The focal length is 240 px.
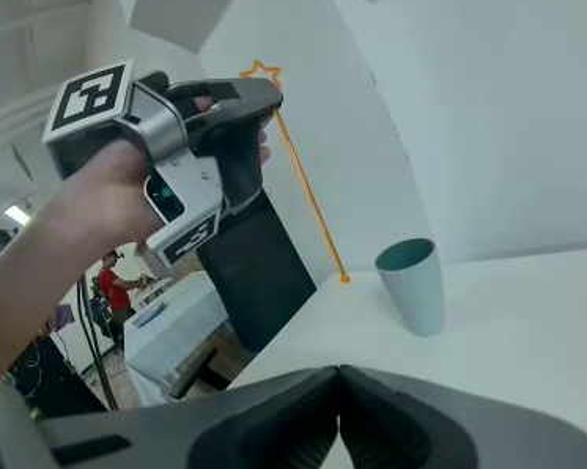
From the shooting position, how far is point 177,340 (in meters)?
1.018

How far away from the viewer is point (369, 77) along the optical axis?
0.333 m

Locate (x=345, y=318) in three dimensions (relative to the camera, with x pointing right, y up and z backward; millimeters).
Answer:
(92, -153, -408)

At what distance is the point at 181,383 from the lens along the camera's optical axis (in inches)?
27.73

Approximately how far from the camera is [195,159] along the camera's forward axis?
164 millimetres

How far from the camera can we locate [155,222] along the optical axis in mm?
160

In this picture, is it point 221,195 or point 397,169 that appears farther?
point 397,169

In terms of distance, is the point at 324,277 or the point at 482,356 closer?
the point at 482,356

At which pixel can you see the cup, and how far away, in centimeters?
[413, 284], 24.3 centimeters

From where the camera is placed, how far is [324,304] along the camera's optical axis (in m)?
0.487

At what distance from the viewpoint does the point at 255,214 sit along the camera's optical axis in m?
0.845

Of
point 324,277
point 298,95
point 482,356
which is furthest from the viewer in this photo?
point 324,277

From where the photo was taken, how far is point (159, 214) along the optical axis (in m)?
0.155

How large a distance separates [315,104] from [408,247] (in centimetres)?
31.6

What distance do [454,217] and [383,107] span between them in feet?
0.781

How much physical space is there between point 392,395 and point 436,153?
1.346ft

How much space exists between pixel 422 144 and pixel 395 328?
0.316 m

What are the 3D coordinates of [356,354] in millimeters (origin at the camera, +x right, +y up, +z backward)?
(88, -177, -314)
